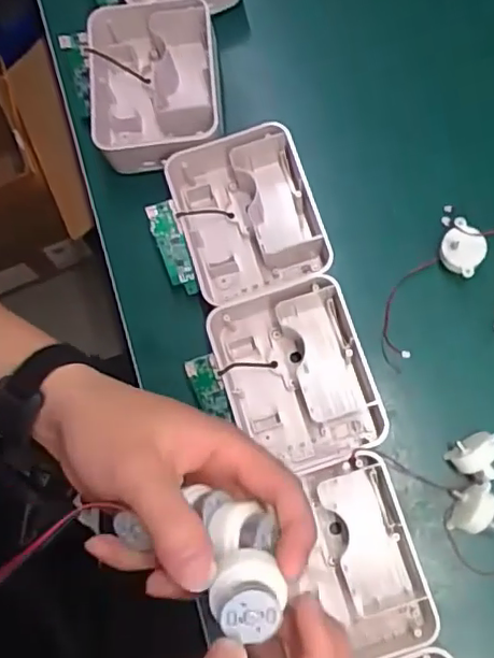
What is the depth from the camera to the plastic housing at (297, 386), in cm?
43.8
